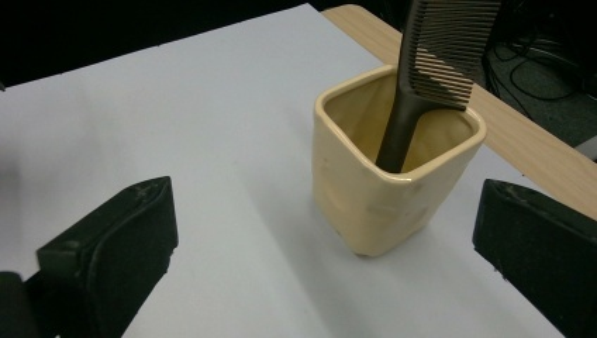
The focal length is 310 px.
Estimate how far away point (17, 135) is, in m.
0.331
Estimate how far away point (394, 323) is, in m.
0.211
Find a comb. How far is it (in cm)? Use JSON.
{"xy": [448, 24], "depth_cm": 17.8}
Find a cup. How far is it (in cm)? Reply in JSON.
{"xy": [378, 204], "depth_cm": 17.1}
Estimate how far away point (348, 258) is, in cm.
24.1
